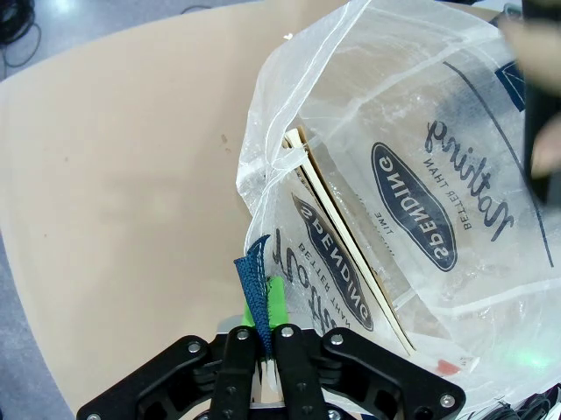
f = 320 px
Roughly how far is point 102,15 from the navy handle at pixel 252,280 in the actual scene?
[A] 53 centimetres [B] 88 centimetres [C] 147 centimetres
C
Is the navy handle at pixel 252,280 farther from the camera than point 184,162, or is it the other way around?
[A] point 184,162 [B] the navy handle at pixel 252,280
A
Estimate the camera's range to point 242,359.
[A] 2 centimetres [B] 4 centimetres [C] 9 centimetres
C
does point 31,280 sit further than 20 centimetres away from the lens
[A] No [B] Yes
B
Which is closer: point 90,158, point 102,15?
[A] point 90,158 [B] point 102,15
A
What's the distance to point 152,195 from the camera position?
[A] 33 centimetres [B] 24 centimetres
A
